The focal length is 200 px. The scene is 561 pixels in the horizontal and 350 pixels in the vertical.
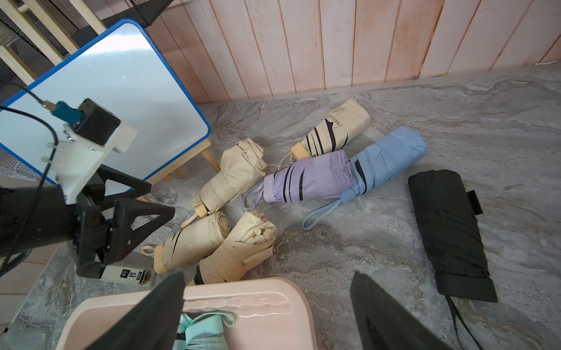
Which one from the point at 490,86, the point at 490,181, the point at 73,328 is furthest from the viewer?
the point at 490,86

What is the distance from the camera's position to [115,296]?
240 mm

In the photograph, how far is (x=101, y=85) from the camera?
0.33 m

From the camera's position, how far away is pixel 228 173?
1.264 ft

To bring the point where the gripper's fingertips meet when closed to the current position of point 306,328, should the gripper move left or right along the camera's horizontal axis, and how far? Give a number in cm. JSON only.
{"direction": "right", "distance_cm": 3.0}

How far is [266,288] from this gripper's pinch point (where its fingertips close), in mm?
110

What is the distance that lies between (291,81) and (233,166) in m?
0.28

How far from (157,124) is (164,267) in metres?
0.26

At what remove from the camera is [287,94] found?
0.53 meters

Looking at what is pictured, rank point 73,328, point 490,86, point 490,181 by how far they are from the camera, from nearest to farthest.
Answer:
point 73,328, point 490,181, point 490,86

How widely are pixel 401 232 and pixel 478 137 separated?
0.679ft

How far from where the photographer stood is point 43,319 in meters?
0.43

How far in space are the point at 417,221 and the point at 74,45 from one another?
1.908 ft

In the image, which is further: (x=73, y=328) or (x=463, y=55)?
(x=463, y=55)

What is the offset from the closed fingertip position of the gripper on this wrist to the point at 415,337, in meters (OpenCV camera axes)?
(0.042, -0.006, -0.038)

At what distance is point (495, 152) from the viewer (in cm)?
30.9

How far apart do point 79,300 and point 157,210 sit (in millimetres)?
399

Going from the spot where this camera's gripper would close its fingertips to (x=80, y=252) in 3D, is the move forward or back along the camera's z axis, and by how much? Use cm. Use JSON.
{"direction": "forward", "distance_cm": 9.8}

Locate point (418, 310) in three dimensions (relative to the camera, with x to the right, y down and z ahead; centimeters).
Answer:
(19.4, 16.6, 25.3)

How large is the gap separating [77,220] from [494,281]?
19.02 inches

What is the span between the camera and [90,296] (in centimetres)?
42.4

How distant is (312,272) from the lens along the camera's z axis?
31.0 cm

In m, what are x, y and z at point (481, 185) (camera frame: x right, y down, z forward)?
(0.320, 0.018, 0.295)

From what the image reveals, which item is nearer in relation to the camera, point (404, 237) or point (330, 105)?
point (404, 237)

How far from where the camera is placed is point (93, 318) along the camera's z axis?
0.24 metres

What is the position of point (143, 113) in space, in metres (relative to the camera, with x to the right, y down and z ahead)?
(-0.230, -0.101, 0.360)

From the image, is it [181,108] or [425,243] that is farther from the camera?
[181,108]
